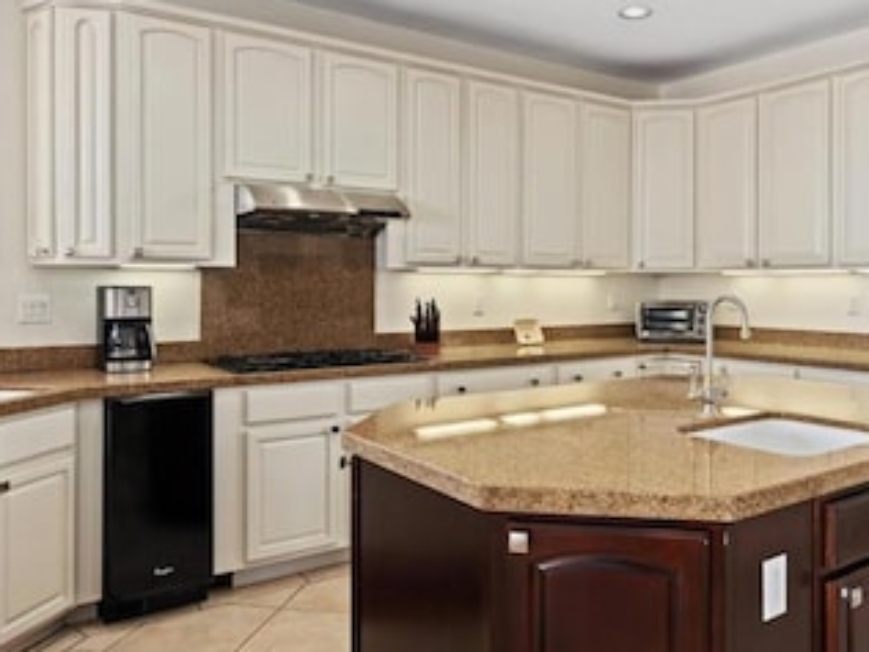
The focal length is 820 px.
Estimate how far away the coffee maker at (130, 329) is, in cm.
359.6
